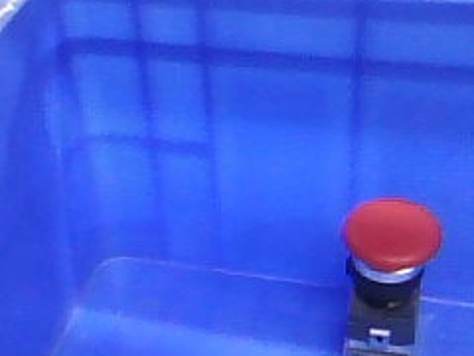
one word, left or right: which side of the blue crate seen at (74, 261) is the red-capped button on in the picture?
right

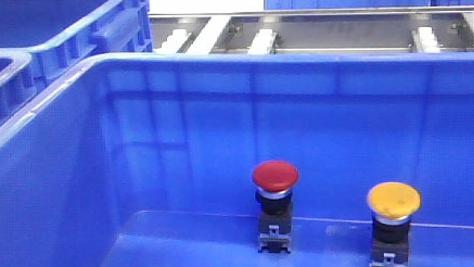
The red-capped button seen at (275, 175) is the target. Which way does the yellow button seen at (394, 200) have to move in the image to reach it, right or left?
left

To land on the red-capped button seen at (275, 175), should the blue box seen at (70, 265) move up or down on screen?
up

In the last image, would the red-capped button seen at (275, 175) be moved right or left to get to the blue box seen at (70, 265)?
left

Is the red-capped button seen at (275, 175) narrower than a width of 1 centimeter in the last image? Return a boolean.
False

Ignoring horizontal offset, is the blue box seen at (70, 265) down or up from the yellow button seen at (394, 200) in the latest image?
down

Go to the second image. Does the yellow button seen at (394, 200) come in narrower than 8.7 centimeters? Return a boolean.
True

